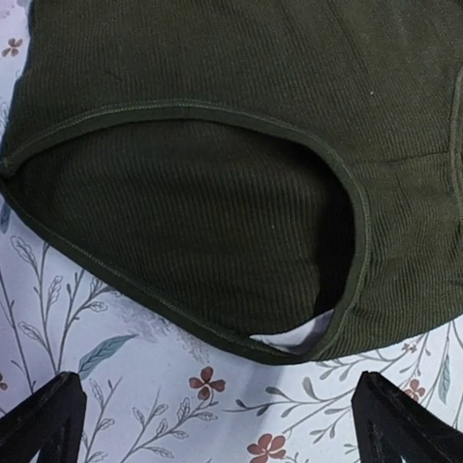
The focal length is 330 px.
forward reach from the jaw tips to the underwear @ (x=240, y=165): 2.4 inches
sideways and up-down gripper shift to the underwear @ (x=240, y=165): right by 0.3 inches; up by 2.2 inches
